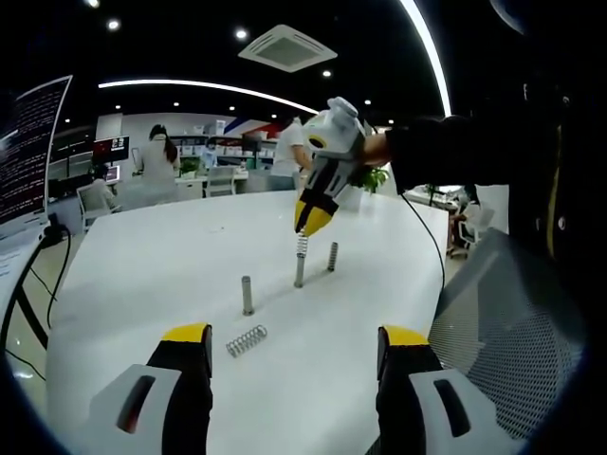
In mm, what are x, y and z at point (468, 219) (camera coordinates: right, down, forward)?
(2587, -237, 2275)

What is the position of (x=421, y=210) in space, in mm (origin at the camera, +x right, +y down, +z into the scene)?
(920, -181, 1310)

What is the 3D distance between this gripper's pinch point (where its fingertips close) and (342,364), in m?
0.121

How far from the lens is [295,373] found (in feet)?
0.570

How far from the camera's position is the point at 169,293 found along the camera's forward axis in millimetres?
270

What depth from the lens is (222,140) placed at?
5104mm

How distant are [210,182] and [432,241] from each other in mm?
3144

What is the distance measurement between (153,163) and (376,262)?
96.45 inches

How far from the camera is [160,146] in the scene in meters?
1.764

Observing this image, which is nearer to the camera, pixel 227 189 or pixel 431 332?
pixel 431 332

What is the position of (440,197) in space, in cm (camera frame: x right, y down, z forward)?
(246.9, -65.3, 285.0)

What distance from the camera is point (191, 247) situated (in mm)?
446

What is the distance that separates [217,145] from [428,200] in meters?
5.356

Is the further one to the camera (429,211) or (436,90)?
(436,90)

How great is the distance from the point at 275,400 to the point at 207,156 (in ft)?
16.891

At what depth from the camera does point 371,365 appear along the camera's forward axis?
0.183 metres

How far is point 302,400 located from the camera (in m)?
0.142

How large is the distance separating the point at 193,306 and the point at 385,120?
19.900 feet

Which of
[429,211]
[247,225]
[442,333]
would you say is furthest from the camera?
[429,211]

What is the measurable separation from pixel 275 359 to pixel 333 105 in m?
0.316

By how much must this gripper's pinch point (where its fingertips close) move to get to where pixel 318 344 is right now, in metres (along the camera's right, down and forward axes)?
(0.019, 0.074, 0.101)

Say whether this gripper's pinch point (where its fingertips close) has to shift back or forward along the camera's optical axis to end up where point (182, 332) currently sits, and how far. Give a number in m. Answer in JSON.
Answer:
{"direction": "back", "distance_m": 0.032}

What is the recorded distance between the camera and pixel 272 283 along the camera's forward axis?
339 mm

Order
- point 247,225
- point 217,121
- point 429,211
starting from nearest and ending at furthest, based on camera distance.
point 247,225, point 429,211, point 217,121

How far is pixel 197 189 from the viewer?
2.746 metres

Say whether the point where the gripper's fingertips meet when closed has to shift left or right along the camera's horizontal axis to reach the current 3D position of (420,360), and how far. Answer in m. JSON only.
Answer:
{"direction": "right", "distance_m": 0.053}

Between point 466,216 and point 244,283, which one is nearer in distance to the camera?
point 244,283
